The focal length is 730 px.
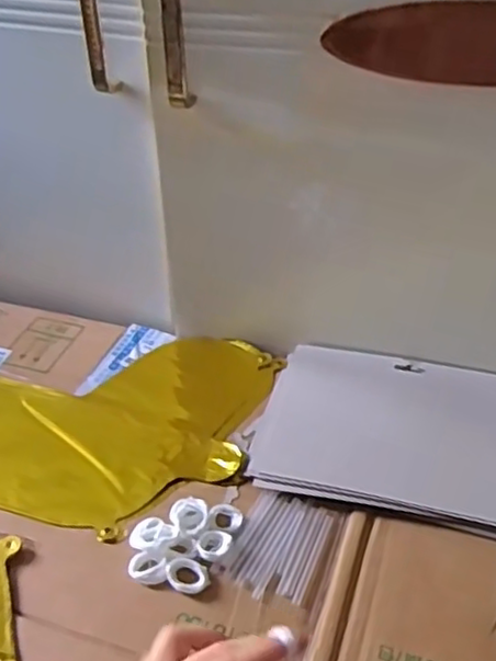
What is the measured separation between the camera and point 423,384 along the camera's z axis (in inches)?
25.34

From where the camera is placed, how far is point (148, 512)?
54.1cm

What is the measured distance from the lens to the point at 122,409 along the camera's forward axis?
0.633 meters

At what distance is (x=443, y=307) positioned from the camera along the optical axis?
2.226 feet

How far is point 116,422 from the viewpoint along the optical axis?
2.024ft

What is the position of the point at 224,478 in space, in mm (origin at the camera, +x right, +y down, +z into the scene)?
(-19, 118, 570)

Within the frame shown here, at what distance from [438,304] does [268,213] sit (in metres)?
0.172

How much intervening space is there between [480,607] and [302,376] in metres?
0.253

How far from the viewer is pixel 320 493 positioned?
1.828 feet

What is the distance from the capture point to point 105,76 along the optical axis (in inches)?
23.27

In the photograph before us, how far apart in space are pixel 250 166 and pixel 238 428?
0.219 metres

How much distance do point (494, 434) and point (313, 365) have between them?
165 mm

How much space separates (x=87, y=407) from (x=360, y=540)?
0.863 ft

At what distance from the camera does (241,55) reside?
57.6cm

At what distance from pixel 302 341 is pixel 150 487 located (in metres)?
0.223

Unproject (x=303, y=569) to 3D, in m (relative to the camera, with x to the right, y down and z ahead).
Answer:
(0.039, 0.169, 0.503)

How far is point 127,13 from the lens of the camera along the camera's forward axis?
57.5cm

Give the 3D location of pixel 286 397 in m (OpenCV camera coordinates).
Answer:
(0.033, 0.060, 0.642)
